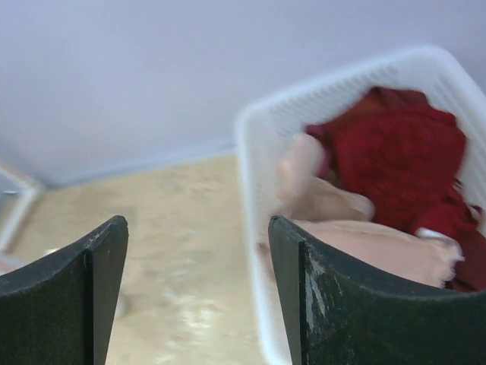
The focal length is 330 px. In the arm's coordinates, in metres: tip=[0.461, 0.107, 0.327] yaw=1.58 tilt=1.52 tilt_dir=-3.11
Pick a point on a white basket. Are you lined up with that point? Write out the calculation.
White basket: at (421, 68)
Where the gripper would land if lowered straight down: (321, 342)
Error right in the image ≈ 0.195 m
Error up in the image ≈ 0.273 m
Image right, in the arm's axes = (cos(yaw), sin(yaw)) = (cos(1.58), sin(1.58)) = (-0.009, 1.000)
Image up, in the arm's axes = (-sin(yaw), cos(yaw)) = (-1.000, -0.009)
Move = error right × image right + error up × image up = 0.195 × (-0.009, 1.000) + 0.273 × (-1.000, -0.009) = (-0.275, 0.193) m
New position = tip + move = (0.461, 0.107) + (-0.275, 0.193) = (0.186, 0.300) m
Distance to move = √((-0.275)² + 0.193²) = 0.336 m
Lined up (within 0.02 m)? 0.336 ≥ 0.02, so no
